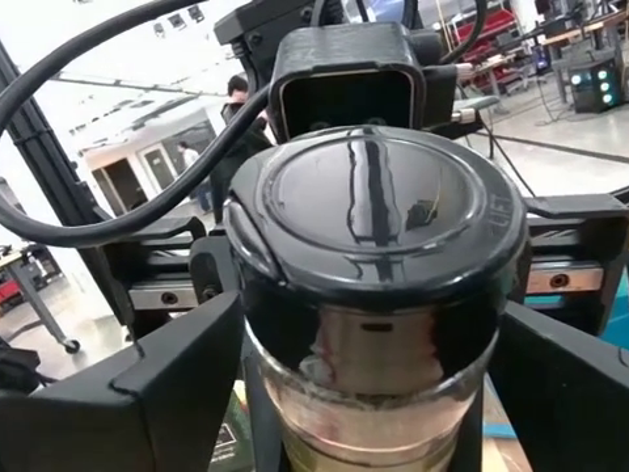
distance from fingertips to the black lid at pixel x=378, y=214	6 centimeters
